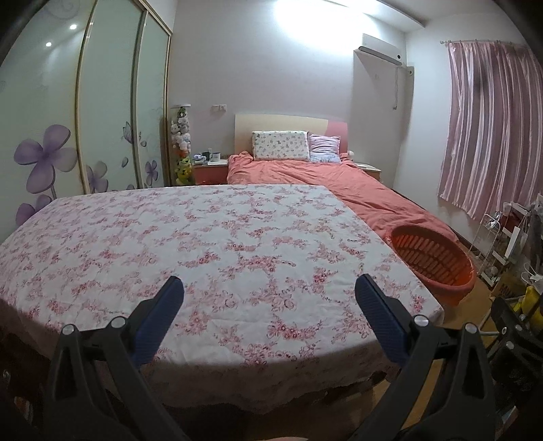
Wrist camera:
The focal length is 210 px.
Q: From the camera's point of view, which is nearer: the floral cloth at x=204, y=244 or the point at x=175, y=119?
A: floral cloth at x=204, y=244
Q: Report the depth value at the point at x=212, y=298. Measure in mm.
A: 250
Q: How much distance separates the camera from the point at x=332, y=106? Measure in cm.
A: 238
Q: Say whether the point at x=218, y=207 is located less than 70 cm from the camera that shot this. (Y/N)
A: Y
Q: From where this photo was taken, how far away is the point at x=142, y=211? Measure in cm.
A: 47
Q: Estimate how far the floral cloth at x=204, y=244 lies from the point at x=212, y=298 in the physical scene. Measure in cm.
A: 13
